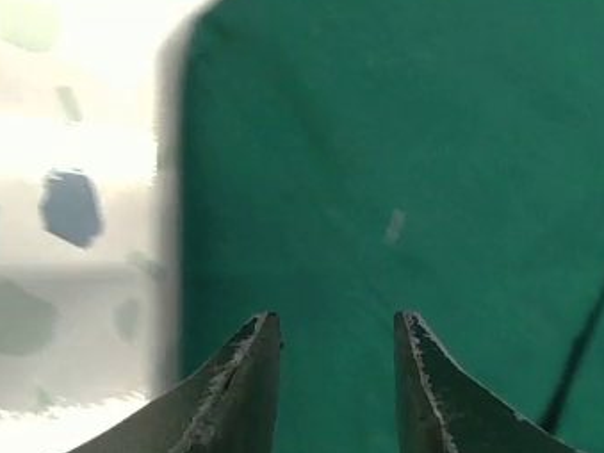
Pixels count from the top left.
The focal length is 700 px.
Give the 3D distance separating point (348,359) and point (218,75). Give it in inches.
3.6
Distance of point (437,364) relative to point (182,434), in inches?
1.7
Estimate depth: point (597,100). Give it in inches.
10.9
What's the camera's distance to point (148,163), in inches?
6.6
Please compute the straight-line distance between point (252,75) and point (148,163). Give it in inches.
1.4
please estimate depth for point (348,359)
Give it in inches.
8.3
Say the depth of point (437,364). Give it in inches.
4.4
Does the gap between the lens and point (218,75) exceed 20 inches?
nope
